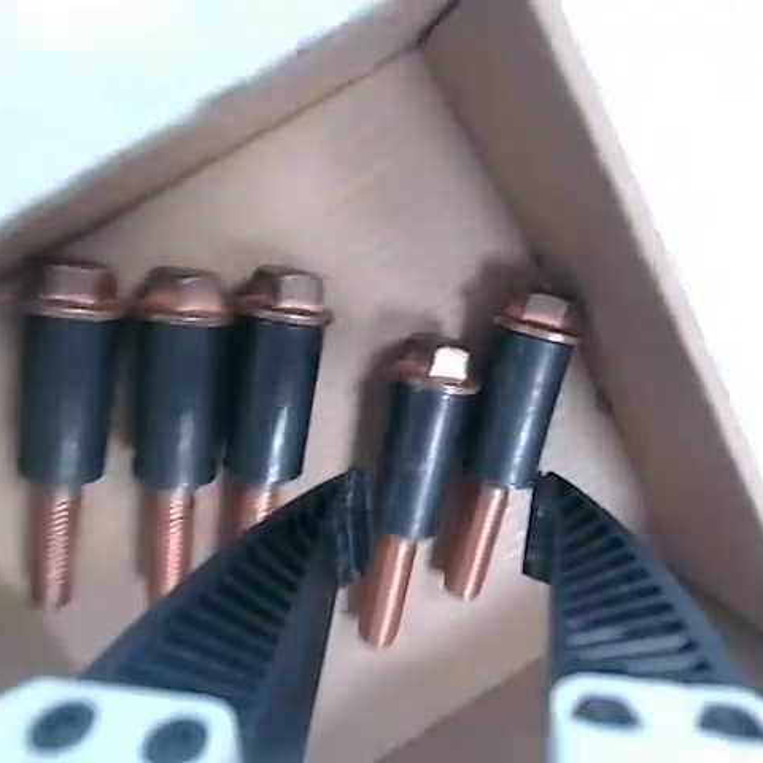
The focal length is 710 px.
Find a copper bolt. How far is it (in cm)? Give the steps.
Pixel: (387, 584)
Edge pixels: (364, 587), (406, 596)
Span in the image = √((406 − 364)² + (596 − 587)²) = 43 px
Real span ≈ 1.0 cm
Distance from the camera = focal length × real span ÷ span in the image = 710 × 1.0 ÷ 43 = 16.5 cm
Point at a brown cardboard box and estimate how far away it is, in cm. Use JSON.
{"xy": [428, 159], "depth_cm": 15.6}
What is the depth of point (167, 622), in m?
0.091
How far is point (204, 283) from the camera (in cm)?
13.8
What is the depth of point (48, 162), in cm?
14.0
